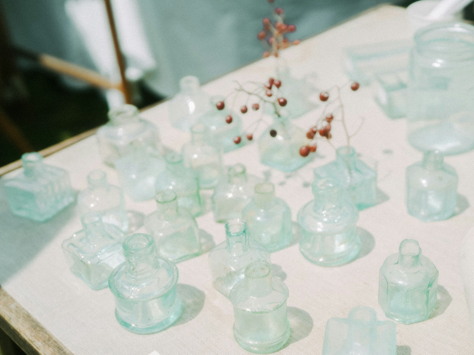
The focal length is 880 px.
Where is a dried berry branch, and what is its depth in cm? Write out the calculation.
Pixel: (330, 118)
Edge pixels: (305, 156), (348, 83)
Apparent span = √((348 - 305)² + (156 - 83)²) = 85 px
True span ≈ 7.2 cm
Depth = focal length · true span / apparent span = 880 · 7.2 / 85 = 74.5 cm
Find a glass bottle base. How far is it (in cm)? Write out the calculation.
Pixel: (157, 326)
Edge pixels: (126, 329), (180, 312)
Apparent span = √((180 - 126)² + (329 - 312)²) = 57 px
True span ≈ 4.1 cm
Depth = focal length · true span / apparent span = 880 · 4.1 / 57 = 63.3 cm
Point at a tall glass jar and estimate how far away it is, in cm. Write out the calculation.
Pixel: (445, 87)
Edge pixels: (440, 151), (451, 23)
Apparent span = √((451 - 440)² + (151 - 23)²) = 128 px
True span ≈ 11.5 cm
Depth = focal length · true span / apparent span = 880 · 11.5 / 128 = 79.1 cm
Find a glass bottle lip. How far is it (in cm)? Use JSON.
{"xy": [452, 29], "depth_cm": 78.0}
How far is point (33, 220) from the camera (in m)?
0.740
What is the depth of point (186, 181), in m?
0.723
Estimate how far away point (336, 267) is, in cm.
67.2
